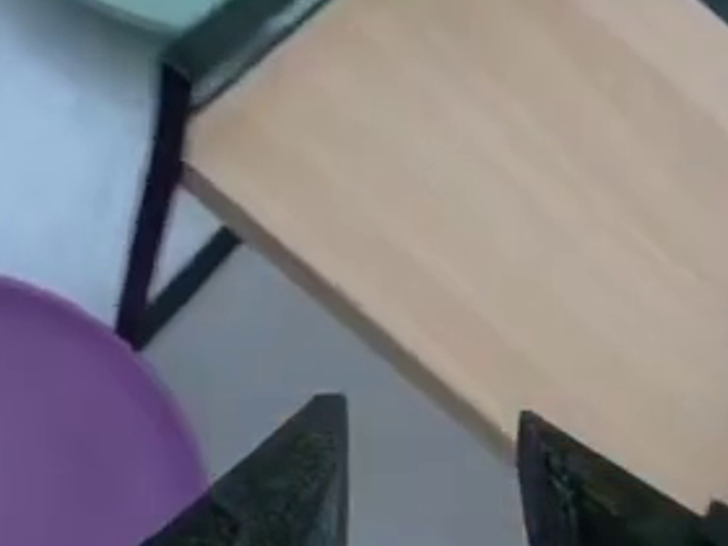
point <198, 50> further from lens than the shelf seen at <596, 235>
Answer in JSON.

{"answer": false}

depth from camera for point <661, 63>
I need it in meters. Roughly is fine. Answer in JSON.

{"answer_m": 0.28}

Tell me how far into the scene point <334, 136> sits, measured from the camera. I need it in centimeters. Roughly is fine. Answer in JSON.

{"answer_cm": 22}

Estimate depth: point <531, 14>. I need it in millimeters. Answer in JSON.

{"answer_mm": 269}

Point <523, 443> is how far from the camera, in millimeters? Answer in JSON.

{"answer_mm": 102}

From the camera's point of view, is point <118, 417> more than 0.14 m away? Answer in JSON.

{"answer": true}

